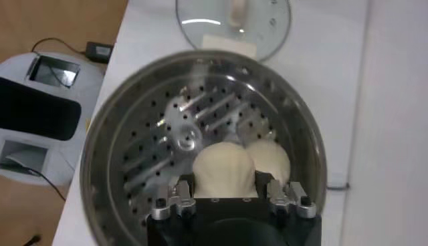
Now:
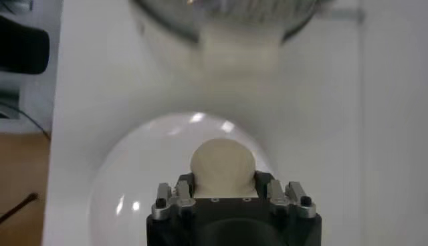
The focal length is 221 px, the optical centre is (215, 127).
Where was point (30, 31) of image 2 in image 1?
[68, 106]
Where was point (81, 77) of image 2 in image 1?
[82, 218]
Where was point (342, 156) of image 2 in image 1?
out of view
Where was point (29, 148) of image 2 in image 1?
[45, 193]
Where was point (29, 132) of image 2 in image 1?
[47, 186]
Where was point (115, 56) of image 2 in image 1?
hidden
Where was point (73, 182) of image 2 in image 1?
out of view
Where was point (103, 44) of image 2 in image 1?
hidden
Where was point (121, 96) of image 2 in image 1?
hidden
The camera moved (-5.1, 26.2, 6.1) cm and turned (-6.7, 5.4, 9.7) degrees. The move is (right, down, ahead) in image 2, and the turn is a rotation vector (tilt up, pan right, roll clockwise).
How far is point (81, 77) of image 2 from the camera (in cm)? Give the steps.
Same point in image 1: (82, 218)
Lens distortion: small
Without the rotation = (82, 218) rotated by (6.7, -5.4, -9.7) degrees = (75, 216)
Parallax in y = 216 - 77 = 139 px
Pixels from centre = 216 - 127 = 89 px
Depth = (focal length * move down - pixels from centre * move ahead) / parallax = (221 * 26.2 - 89 * 6.1) / 139 = (5790.2 - 542.9) / 139 = 5247.3 / 139 = 37.8 cm
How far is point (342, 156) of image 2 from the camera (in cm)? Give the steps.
Same point in image 1: out of view, so can't triangulate
Depth ≈ 45.4 cm
